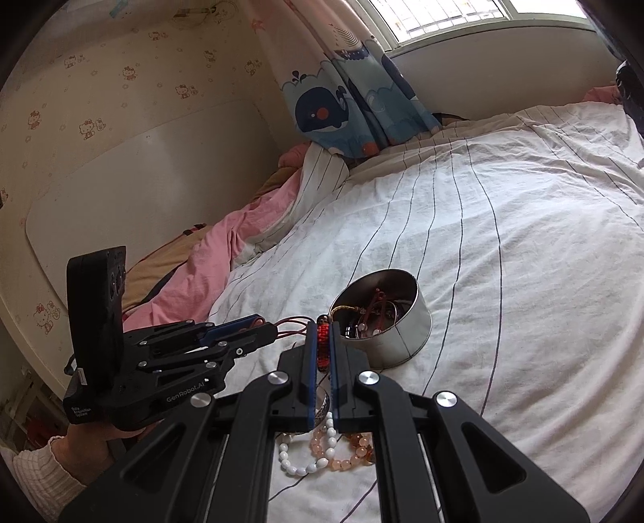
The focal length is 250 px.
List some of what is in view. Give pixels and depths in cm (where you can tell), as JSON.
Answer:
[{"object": "red braided bracelet", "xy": [322, 342]}, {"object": "tin", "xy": [403, 342], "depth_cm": 20.6}]

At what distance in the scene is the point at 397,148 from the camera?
2.636 feet

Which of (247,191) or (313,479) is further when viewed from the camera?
(247,191)

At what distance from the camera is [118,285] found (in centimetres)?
13.3

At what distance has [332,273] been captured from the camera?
39.2 cm

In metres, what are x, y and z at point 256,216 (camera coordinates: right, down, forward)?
(-0.186, -0.151, 0.669)

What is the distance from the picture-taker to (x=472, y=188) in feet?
1.374

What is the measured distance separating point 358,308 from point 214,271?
0.378 metres

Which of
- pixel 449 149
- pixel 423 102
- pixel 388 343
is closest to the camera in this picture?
pixel 388 343

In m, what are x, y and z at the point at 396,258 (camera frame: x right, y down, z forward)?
(0.108, -0.016, 0.352)

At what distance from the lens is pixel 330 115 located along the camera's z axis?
0.895 metres

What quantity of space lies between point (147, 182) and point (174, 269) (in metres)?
0.496

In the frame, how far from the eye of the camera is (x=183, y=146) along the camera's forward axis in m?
0.882

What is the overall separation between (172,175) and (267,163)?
52.3cm

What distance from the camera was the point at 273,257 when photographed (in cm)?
61.8

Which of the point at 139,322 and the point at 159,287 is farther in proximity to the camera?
the point at 159,287

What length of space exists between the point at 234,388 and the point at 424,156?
766mm

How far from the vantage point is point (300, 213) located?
2.484ft
